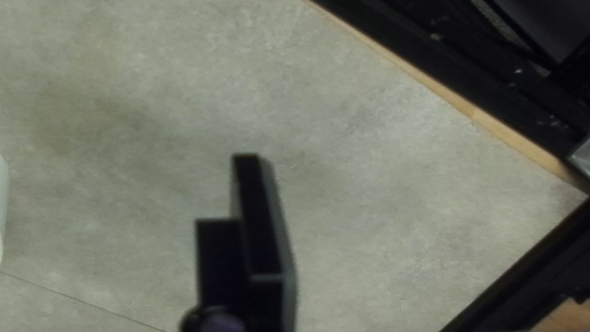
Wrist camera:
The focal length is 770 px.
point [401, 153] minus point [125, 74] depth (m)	0.050
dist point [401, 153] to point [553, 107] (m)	0.064
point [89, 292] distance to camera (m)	0.335
